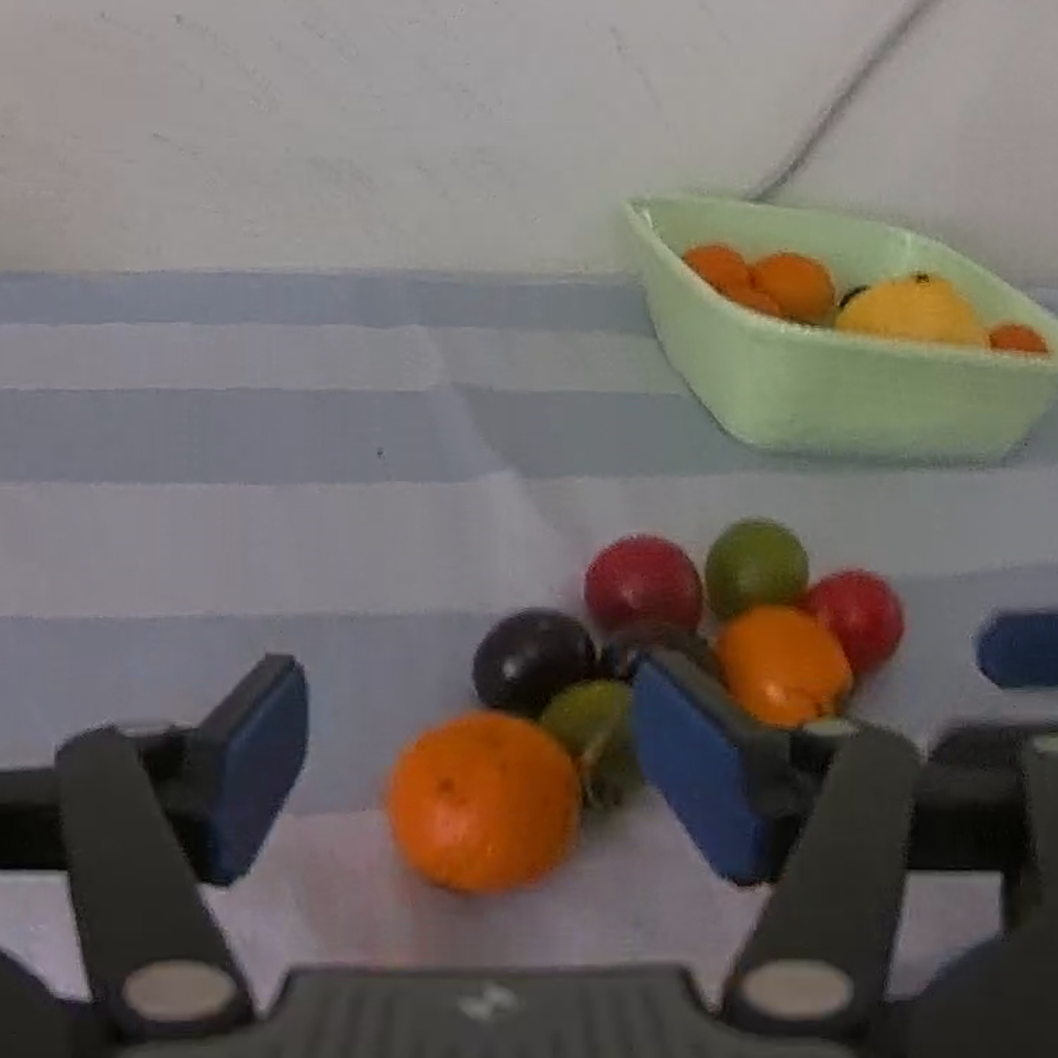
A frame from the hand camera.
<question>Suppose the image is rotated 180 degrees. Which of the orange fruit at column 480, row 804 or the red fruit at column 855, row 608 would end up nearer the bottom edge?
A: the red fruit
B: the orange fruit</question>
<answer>A: the red fruit</answer>
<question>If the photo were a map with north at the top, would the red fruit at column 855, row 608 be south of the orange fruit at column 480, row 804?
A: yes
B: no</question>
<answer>B: no</answer>
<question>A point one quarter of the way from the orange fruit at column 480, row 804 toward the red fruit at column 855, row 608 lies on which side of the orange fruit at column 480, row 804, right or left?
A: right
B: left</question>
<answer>A: right</answer>
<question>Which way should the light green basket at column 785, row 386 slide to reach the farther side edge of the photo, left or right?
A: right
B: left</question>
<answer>B: left</answer>
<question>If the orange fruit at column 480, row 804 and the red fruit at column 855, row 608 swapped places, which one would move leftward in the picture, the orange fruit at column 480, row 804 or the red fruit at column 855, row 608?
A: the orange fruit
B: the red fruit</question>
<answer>B: the red fruit</answer>
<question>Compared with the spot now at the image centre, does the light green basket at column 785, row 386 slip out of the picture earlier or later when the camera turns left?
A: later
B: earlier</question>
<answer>B: earlier</answer>
